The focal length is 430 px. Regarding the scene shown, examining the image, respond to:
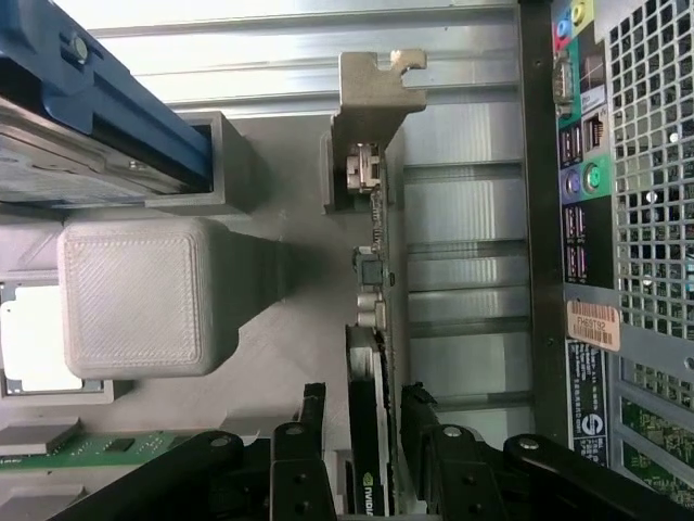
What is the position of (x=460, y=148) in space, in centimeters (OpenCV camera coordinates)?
(5.8, -6.0, 21.7)

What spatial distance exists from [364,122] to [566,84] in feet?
0.429

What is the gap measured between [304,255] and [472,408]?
0.386 ft

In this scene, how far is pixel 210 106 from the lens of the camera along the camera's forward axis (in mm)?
218

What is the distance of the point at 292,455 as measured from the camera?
9.2 centimetres

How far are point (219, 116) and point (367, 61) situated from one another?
10.0 cm

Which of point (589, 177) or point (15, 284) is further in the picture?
point (15, 284)

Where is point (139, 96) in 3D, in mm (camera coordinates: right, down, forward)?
(-56, -46, 115)

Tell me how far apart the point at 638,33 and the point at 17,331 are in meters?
0.279

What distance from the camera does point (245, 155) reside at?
20.0cm

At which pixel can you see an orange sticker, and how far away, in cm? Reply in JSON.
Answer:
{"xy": [595, 322], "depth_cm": 17.8}

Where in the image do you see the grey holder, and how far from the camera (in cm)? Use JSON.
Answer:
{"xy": [338, 193], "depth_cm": 18.5}

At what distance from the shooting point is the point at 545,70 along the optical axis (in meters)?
0.198

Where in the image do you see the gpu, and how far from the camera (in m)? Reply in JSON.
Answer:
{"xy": [371, 325], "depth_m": 0.145}

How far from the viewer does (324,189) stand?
0.175m

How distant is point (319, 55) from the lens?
0.711ft

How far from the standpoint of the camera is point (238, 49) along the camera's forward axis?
8.54 inches

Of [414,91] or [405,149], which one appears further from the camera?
[405,149]

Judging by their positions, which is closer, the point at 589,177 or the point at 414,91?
the point at 414,91

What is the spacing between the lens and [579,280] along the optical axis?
7.44 inches
